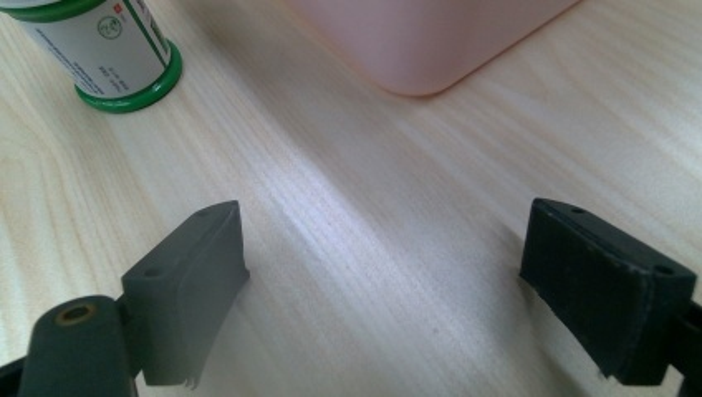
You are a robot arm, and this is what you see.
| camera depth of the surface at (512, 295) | 99 mm |
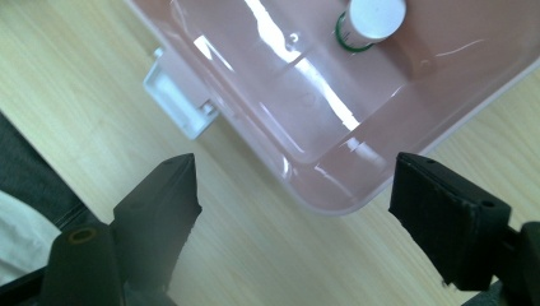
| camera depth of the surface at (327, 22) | 251 mm |
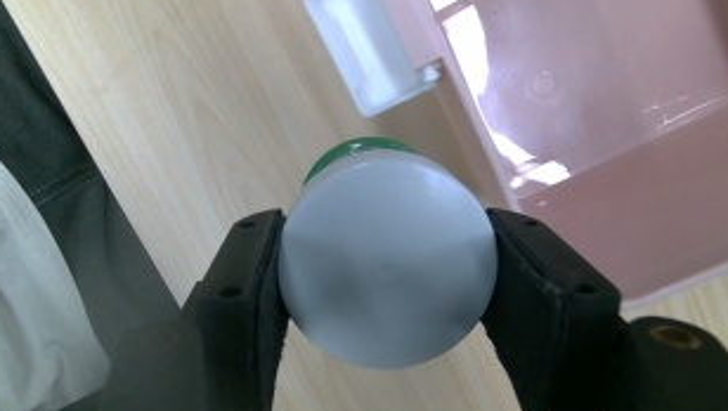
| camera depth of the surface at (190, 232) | 297 mm |
